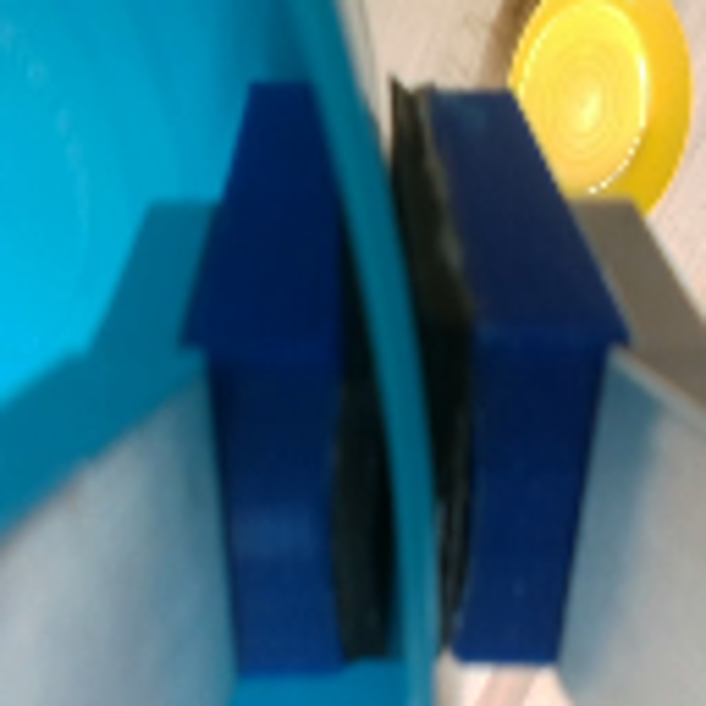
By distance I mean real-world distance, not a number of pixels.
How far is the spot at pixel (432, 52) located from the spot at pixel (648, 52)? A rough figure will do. 14 centimeters.
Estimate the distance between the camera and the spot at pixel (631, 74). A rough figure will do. 47 centimeters.
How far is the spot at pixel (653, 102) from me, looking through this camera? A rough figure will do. 46 centimeters.
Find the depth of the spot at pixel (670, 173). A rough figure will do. 44 centimeters.
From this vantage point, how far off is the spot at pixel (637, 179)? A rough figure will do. 46 centimeters.
